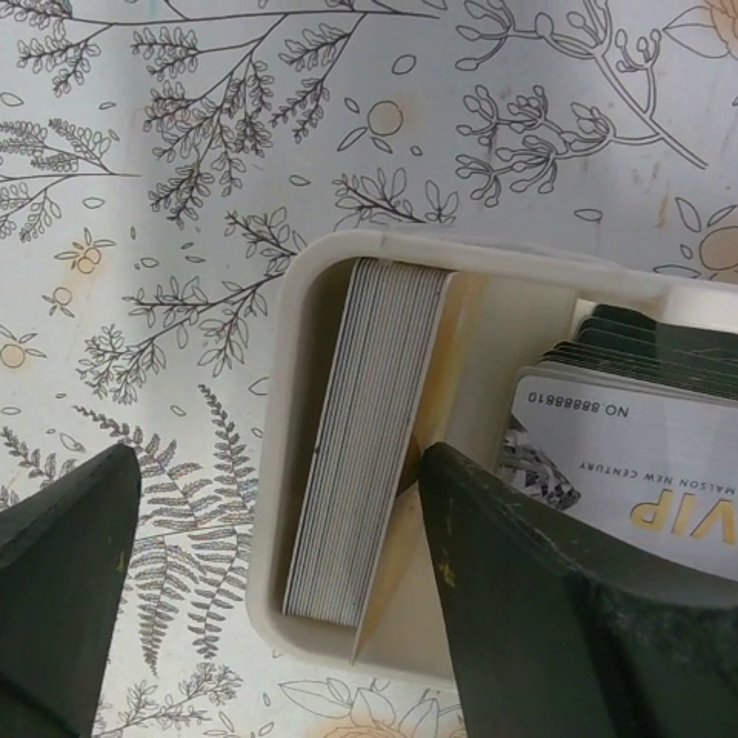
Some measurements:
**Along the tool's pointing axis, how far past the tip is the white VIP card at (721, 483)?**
0.6 centimeters

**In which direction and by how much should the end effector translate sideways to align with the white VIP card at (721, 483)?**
right by 11.4 centimeters

